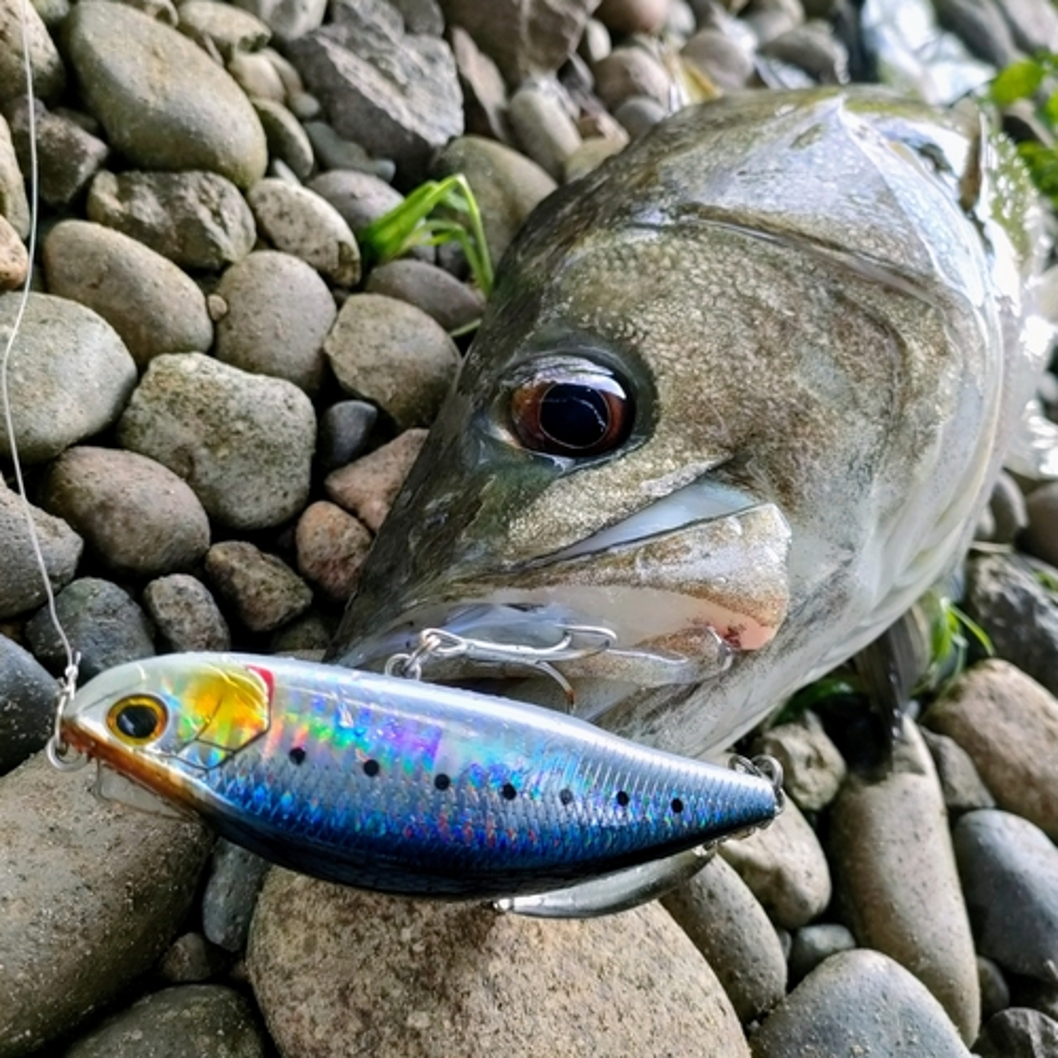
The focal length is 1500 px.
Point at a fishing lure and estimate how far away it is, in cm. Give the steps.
Pixel: (409, 781)
Edges: (60, 718), (758, 826)
Apparent size = sqrt((758 - 60)**2 + (826 - 718)**2) = 706 px
Real size ~ 8.6 cm
Depth = focal length * real size / apparent size = 1500 * 8.6 / 706 = 18.3 cm
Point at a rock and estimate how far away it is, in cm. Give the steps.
Pixel: (904, 879)
Edges: (904, 726), (968, 1040)
Apparent size = sqrt((968 - 904)**2 + (1040 - 726)**2) = 320 px
Real size ~ 6.2 cm
Depth = focal length * real size / apparent size = 1500 * 6.2 / 320 = 29.1 cm
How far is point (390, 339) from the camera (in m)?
0.30
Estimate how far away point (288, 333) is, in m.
0.29
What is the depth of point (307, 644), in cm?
26.8
